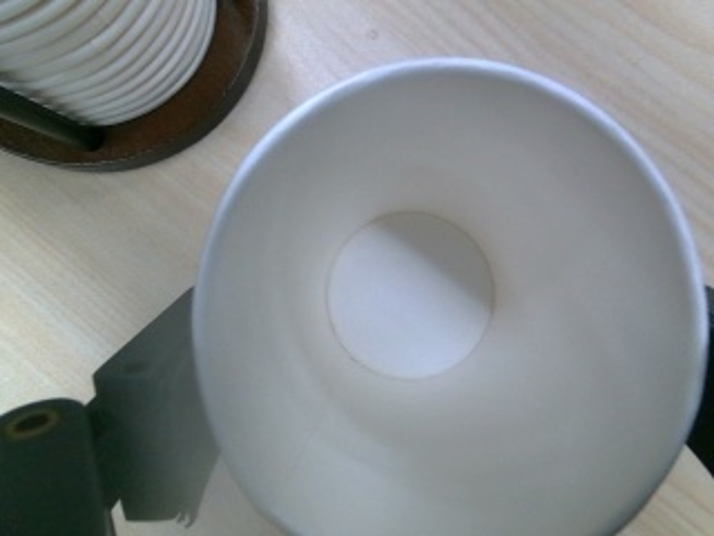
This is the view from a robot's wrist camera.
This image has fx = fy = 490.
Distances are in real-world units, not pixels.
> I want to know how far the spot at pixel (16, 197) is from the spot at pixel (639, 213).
0.177 m.
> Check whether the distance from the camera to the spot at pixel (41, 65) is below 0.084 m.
Nope.
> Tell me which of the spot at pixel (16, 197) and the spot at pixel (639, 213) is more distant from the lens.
The spot at pixel (16, 197).
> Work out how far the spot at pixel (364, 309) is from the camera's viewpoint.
0.158 m.
